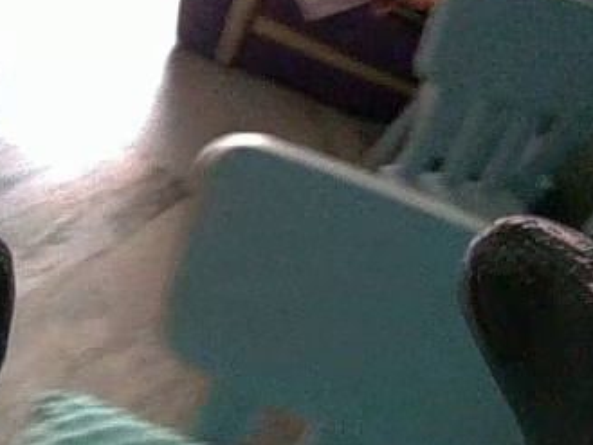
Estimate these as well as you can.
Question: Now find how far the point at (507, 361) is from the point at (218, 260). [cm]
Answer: 44.1 centimetres.

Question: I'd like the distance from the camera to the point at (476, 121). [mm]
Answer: 1327 millimetres.

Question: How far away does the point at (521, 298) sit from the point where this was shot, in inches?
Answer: 3.8 inches.

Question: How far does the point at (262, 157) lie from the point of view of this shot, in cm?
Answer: 50.7 centimetres.

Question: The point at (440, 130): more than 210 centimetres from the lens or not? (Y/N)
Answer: N.

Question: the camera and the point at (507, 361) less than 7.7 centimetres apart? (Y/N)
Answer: N.

